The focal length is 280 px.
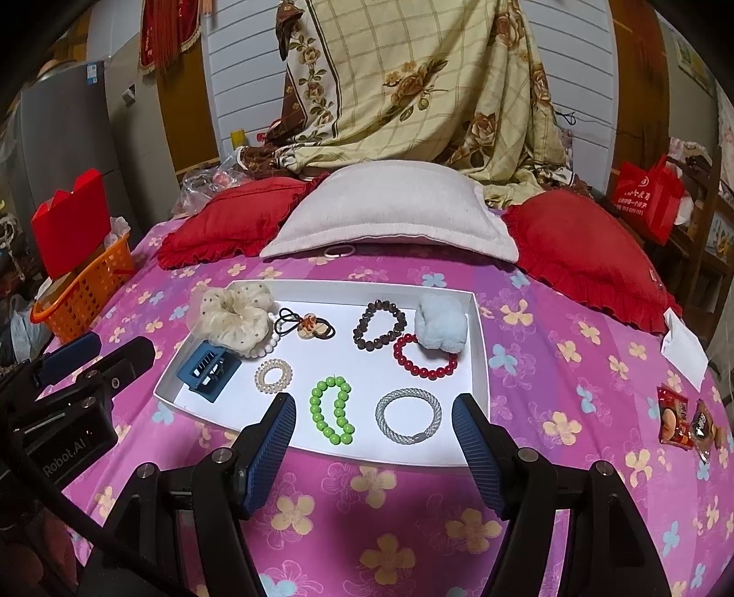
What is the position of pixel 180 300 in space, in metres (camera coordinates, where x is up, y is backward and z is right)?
(0.046, -0.416, -0.331)

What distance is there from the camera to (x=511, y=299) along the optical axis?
13.91 inches

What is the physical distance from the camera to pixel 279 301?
0.383 metres

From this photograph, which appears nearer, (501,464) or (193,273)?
(501,464)

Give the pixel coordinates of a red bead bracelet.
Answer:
(425, 356)

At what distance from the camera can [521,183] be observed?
79.3 cm

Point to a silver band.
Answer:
(408, 416)

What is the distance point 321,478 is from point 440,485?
0.098m

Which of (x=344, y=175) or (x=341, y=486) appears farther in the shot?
(x=344, y=175)

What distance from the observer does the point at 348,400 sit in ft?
0.869

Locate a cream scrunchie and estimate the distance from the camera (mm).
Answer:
(232, 317), 301 mm

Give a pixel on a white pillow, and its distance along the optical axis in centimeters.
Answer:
[390,211], 40.9 centimeters

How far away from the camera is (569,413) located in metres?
0.226

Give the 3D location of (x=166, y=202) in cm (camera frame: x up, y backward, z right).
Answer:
(71.6, -120.5, -117.2)

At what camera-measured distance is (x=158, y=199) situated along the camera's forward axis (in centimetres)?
119.4

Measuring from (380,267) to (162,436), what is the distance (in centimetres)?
37.9

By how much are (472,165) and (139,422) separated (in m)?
1.076

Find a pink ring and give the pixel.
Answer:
(338, 250)

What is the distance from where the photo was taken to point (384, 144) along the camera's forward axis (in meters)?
0.749

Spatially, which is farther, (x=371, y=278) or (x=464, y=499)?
(x=371, y=278)

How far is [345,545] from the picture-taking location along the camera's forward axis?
0.551ft

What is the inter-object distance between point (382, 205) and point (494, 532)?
43.7 cm

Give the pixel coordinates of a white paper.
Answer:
(686, 349)
